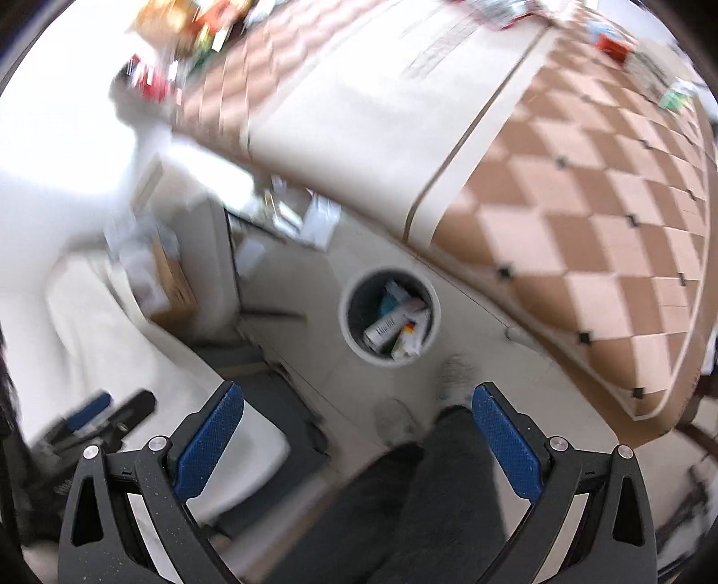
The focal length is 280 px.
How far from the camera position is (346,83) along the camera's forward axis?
236 mm

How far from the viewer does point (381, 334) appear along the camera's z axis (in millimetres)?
671

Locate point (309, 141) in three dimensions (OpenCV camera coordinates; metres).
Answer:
(-0.046, -0.161, 0.238)

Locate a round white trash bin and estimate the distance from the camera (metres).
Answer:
(348, 327), 0.663 metres

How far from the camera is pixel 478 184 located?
0.187 meters

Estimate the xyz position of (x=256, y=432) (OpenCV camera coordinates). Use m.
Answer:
(-0.245, 0.315, 0.599)

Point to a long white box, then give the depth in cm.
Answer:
[389, 327], 68.1 cm

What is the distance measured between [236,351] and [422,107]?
874 millimetres

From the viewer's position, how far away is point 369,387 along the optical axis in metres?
0.868

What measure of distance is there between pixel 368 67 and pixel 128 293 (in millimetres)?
593

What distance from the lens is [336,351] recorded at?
917mm

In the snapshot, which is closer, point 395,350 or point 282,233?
point 395,350

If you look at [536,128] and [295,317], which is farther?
[295,317]

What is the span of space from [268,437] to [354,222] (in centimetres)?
73.2

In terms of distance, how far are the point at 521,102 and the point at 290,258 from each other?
0.926 m

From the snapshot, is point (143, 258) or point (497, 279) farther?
point (143, 258)

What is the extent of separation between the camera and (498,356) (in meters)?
0.746

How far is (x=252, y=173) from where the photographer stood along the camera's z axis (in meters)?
0.926

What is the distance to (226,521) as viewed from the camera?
400 millimetres
